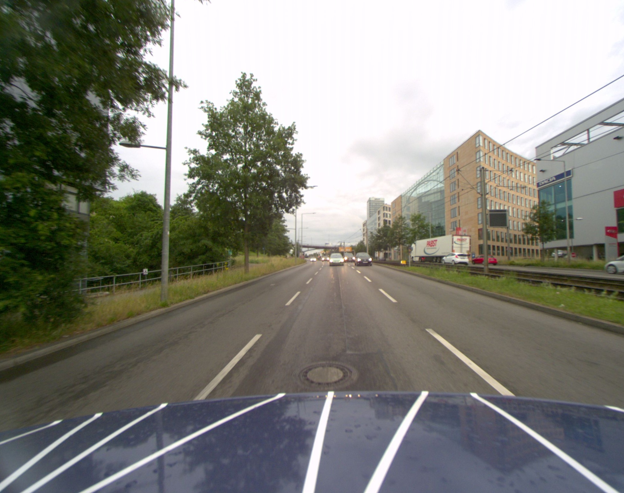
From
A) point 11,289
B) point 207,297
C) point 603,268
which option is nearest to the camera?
point 11,289

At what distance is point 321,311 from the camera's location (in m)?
8.05

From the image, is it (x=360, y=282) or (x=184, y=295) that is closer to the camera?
(x=184, y=295)

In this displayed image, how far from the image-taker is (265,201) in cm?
1843

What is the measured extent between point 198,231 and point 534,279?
2928 centimetres

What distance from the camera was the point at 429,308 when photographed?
7538 millimetres

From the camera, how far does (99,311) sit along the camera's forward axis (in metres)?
6.55

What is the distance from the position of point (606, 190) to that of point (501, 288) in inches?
1495

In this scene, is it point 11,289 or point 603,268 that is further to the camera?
point 603,268

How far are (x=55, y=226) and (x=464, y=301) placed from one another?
9964 mm

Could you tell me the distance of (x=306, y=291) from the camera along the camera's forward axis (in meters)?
12.1

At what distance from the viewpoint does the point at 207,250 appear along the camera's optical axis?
33042mm

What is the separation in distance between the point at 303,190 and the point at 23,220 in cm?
1544

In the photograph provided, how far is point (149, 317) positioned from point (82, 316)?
1774mm

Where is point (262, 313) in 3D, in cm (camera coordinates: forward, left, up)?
(804, 139, -192)

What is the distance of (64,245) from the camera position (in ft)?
17.4

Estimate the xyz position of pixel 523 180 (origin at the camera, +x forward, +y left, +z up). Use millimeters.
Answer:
(71450, -57481, 17885)

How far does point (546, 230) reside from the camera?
30358mm

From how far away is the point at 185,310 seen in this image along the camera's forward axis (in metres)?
8.82

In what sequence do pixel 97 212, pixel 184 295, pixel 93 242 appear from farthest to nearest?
pixel 184 295 > pixel 97 212 > pixel 93 242

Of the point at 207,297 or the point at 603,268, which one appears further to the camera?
the point at 603,268

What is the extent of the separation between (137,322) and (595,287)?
17.1m

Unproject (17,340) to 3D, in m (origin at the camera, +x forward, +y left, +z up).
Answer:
(5.94, 5.81, -1.88)
